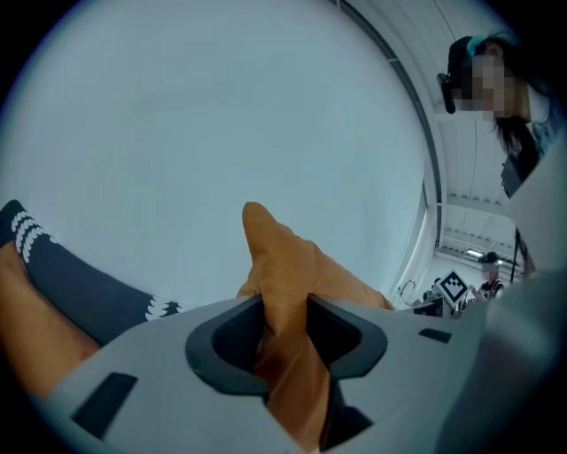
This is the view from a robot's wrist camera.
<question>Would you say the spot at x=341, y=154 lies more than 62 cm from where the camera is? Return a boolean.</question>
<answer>false</answer>
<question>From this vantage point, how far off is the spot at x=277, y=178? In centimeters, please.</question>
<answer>34.0 cm</answer>
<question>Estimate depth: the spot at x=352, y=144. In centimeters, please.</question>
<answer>43.9 cm</answer>
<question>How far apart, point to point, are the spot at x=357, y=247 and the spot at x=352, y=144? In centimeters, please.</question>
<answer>43.8 cm</answer>
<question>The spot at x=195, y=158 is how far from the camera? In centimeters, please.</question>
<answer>24.5 cm</answer>
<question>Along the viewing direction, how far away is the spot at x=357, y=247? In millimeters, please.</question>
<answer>557 mm</answer>
